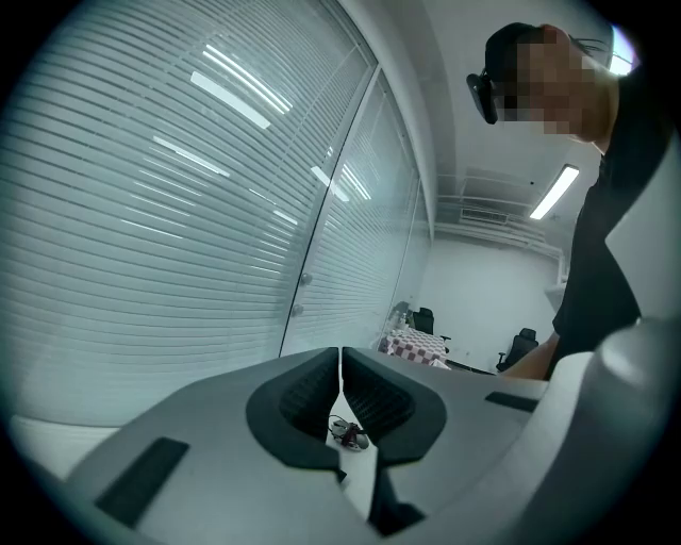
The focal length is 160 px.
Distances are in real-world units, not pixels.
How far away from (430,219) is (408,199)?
5.435ft

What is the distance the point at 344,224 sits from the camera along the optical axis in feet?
2.106

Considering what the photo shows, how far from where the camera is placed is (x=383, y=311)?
1.377 metres

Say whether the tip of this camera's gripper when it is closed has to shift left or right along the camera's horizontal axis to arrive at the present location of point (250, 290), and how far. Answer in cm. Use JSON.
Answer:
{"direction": "left", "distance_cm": 24.6}

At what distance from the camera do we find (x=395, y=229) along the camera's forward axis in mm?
1177

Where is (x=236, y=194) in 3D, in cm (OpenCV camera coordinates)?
(-23.1, -17.1, 29.8)

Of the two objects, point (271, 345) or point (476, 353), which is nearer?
point (271, 345)

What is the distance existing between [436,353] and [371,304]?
1071 millimetres

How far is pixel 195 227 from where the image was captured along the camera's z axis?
246 millimetres

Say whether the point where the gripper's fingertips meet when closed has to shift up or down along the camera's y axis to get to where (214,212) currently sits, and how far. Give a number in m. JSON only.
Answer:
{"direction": "up", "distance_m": 0.176}

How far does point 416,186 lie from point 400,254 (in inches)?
31.13

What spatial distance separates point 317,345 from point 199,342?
1.588 feet

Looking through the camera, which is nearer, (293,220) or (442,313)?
(293,220)

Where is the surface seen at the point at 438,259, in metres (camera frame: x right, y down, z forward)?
(2.410, -0.304, 3.622)

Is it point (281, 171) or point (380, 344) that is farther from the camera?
point (380, 344)

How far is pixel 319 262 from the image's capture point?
0.574 m

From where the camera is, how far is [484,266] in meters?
3.124

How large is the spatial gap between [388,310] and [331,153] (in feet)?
4.549

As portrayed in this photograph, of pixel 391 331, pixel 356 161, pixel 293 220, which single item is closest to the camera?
pixel 293 220

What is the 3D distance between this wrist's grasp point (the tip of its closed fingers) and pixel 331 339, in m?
0.716

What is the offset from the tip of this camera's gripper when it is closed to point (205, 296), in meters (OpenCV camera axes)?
(-0.310, 0.002, 0.184)

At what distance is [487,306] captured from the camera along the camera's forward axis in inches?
116.57

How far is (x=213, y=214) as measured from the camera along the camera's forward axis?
27.0 centimetres

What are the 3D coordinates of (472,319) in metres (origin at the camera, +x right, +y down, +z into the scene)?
(3.072, 1.135, 3.062)

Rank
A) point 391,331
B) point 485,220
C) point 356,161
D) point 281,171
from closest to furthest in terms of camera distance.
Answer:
point 281,171 < point 356,161 < point 391,331 < point 485,220

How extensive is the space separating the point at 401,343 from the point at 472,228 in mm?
3203

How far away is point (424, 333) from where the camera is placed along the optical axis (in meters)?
2.166
